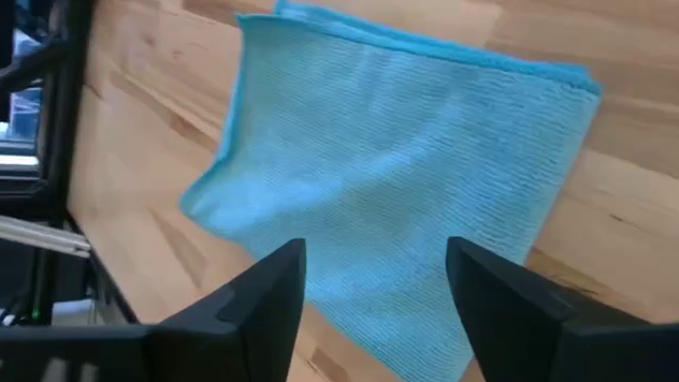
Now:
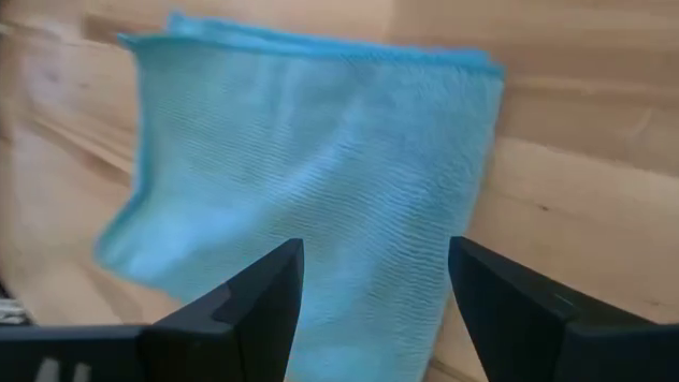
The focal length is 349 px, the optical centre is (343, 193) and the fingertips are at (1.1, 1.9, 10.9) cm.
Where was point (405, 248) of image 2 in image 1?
[481, 235]
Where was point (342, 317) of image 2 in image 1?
[409, 289]
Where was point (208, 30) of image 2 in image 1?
[312, 17]
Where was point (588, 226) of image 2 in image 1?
[660, 241]
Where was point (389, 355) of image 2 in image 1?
[448, 328]
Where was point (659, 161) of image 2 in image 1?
out of view
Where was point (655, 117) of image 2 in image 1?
out of view
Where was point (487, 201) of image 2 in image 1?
[563, 205]
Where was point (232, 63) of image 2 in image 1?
[334, 49]
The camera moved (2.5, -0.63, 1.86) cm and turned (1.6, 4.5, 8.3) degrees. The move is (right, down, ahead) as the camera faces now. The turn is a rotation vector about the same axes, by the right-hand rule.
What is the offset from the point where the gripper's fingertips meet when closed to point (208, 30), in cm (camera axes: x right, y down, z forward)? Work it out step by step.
Same point in image 1: (312, 17)
Lens distortion: small
With the camera's turn undone = (312, 17) rotated by (-1.6, -4.5, -8.3) degrees = (260, 35)
Shift in x = 260 − 208 = 52 px
Pixels from centre = 260 − 343 = -83 px
Depth = (focal length × move right − pixels from centre × move ahead) ÷ shift = (349 × 2.5 − (-83) × 1.86) ÷ 52 = (872.5 − (-154.38)) ÷ 52 = 1026.88 ÷ 52 = 19.7 cm
Right of the camera ≈ -7.7 cm
Down from the camera ≈ -9.4 cm
Offset = (right, down, depth) − fingertips = (-7.7, -9.4, 19.7) − (1.1, 1.9, 10.9) = (-8.8, -11.3, 8.8) cm
If I closed now, would that point be between the fingertips? no
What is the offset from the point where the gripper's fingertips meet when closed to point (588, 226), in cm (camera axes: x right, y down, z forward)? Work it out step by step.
Same point in image 1: (660, 241)
Lens distortion: small
With the camera's turn undone = (660, 241) rotated by (-1.6, -4.5, -8.3) degrees = (618, 206)
Shift in x = 618 − 588 = 30 px
Pixels from centre = 618 − 343 = 275 px
Depth = (focal length × move right − pixels from centre × move ahead) ÷ shift = (349 × 2.5 − 275 × 1.86) ÷ 30 = (872.5 − 511.5) ÷ 30 = 361 ÷ 30 = 12.0 cm
Right of the camera = (x − centre x) × depth ÷ focal length = (588 − 343) × 12.0 ÷ 349 = 8.4 cm
Down from the camera = (y − centre y) × depth ÷ focal length = (226 − 193) × 12.0 ÷ 349 = 1.1 cm
Offset = (right, down, depth) − fingertips = (8.4, 1.1, 12.0) − (1.1, 1.9, 10.9) = (7.3, -0.8, 1.1) cm
If I closed now, would that point be between the fingertips? no
